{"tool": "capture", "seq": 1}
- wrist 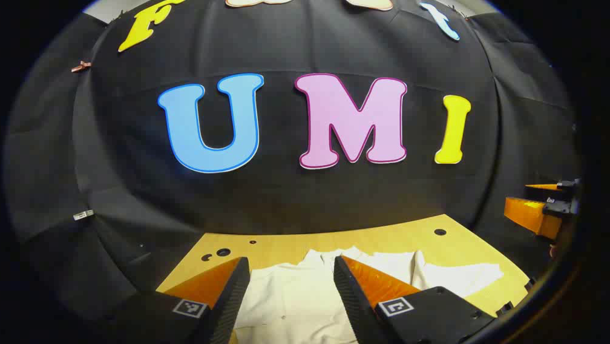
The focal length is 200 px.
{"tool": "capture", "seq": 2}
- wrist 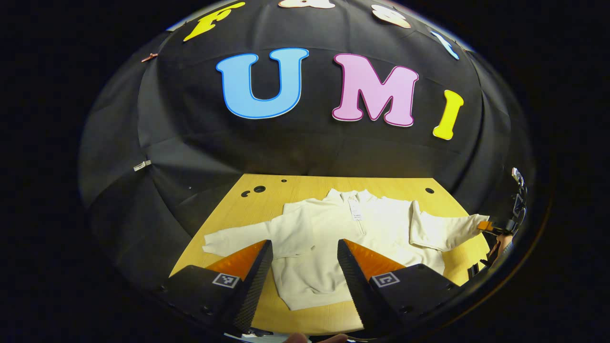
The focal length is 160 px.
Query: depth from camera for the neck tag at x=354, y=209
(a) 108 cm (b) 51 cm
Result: b
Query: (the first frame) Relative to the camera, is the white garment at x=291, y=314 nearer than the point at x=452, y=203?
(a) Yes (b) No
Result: a
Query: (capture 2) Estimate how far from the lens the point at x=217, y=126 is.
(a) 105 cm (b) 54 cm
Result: b
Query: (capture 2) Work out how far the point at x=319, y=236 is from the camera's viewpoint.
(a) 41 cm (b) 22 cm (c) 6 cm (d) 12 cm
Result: a
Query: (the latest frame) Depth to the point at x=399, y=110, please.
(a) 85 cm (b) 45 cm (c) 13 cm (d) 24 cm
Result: b
